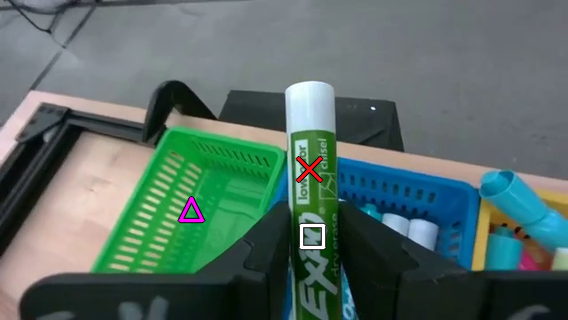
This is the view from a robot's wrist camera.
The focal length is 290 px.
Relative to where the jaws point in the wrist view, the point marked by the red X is 0.02m up.
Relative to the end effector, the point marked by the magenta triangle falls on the left.
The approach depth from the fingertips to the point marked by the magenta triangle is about 0.14m.
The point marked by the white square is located 0.02m from the end effector's fingertips.
